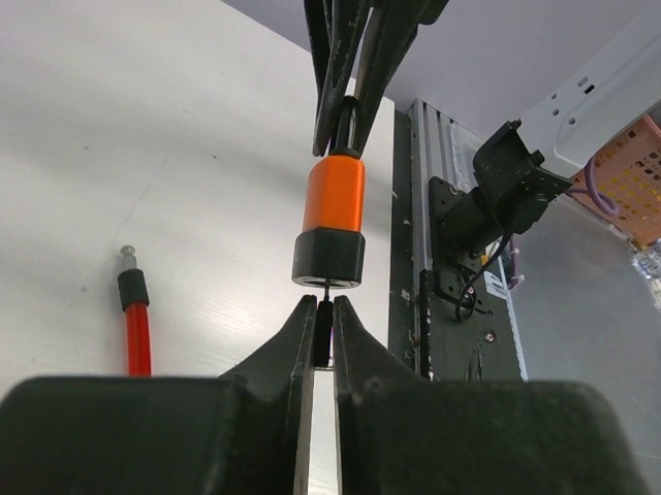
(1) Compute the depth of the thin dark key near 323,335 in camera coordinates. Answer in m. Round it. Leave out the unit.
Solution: 0.13
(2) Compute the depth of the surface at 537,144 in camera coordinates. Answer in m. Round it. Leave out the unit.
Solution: 0.37
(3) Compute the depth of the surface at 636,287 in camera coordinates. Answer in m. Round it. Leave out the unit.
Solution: 0.70
